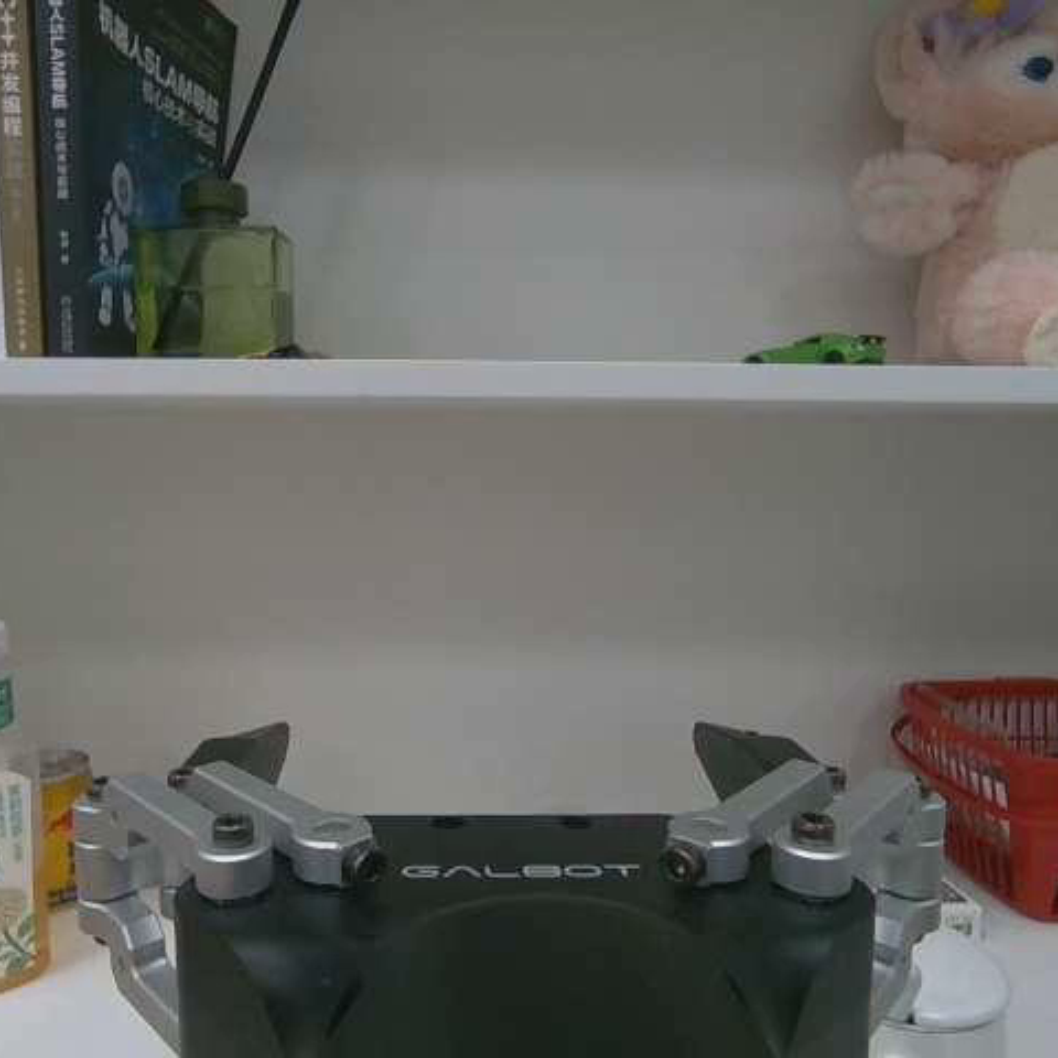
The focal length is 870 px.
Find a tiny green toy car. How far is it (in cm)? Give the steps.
Pixel: (814, 347)
Edges: (772, 349), (884, 349)
Apparent size = 884 - 772 = 112 px
Real size ≈ 6.2 cm
Distance from the camera = focal length × real size / apparent size = 870 × 6.2 / 112 = 48.2 cm
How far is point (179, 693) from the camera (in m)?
0.692
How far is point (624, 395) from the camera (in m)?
0.439
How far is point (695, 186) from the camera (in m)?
0.654
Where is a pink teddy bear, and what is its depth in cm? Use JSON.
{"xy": [1010, 186], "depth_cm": 55.9}
